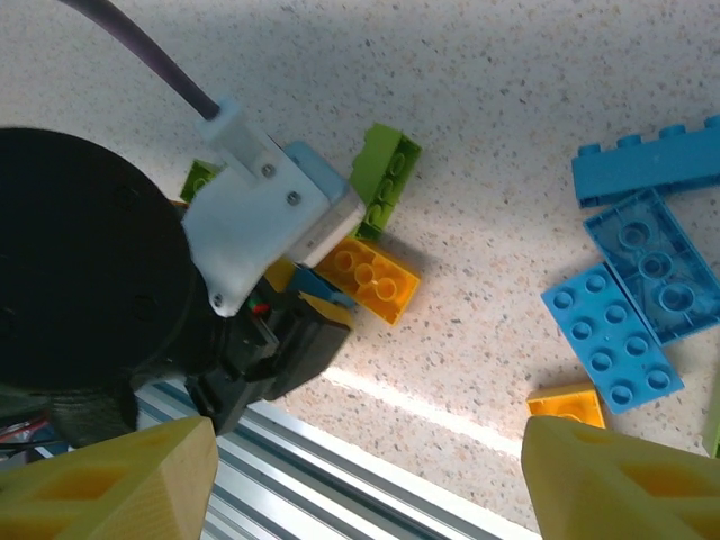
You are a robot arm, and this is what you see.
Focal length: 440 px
<question>check: width of the blue brick at [628, 368] < 6 centimetres?
[A] No
[B] Yes</question>
<answer>B</answer>
<question>Longest side of the blue brick at [628, 368] — how long?
[A] 6 centimetres
[B] 2 centimetres
[C] 4 centimetres
[D] 1 centimetre</question>
<answer>A</answer>
<question>Identify whichever of the green brick at [204, 171] and the blue brick at [628, 368] lies farther from the camera.
[A] the green brick
[B] the blue brick</question>
<answer>A</answer>
